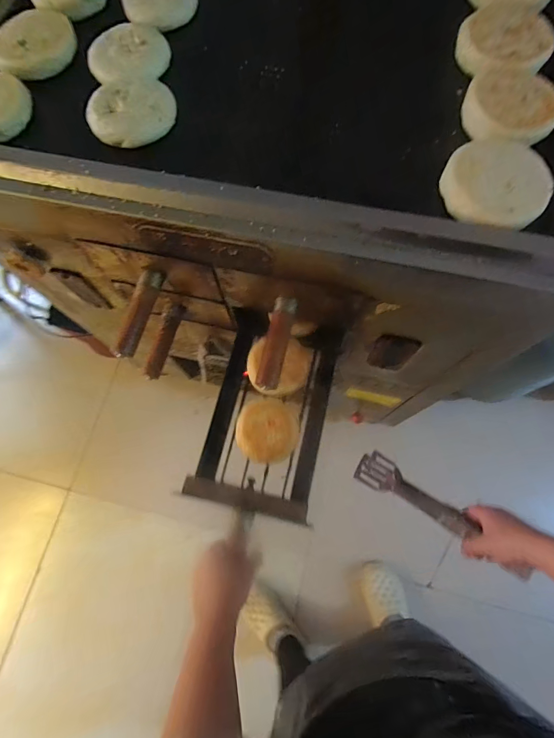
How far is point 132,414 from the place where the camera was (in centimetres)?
132.7

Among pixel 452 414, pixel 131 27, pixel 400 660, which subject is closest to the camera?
pixel 131 27

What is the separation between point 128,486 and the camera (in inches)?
51.00

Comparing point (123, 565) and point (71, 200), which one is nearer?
point (71, 200)

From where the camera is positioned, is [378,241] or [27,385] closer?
[378,241]

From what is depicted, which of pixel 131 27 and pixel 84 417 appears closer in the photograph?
pixel 131 27

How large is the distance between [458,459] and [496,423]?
0.620 feet

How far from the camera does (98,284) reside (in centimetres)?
62.9

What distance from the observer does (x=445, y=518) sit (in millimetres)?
532

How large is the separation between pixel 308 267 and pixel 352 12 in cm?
64.5

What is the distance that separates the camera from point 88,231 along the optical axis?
475 millimetres

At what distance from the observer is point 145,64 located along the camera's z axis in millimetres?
474

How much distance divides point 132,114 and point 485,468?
4.798ft

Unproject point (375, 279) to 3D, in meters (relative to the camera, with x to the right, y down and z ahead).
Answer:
(0.115, -0.105, 0.434)

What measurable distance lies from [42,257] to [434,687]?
34.17 inches

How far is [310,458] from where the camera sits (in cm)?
57.1

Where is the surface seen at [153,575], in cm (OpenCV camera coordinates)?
(-41.2, 69.2, 123.9)

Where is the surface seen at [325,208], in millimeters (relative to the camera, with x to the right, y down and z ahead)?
(51, -168, 387)

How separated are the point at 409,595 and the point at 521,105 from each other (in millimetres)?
1237

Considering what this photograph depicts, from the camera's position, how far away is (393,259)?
1.308ft

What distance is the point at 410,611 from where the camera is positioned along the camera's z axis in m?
1.117

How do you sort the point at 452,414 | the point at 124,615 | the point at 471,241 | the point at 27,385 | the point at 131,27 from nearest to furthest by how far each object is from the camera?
the point at 471,241
the point at 131,27
the point at 124,615
the point at 452,414
the point at 27,385

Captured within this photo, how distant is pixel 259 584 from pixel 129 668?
0.512m
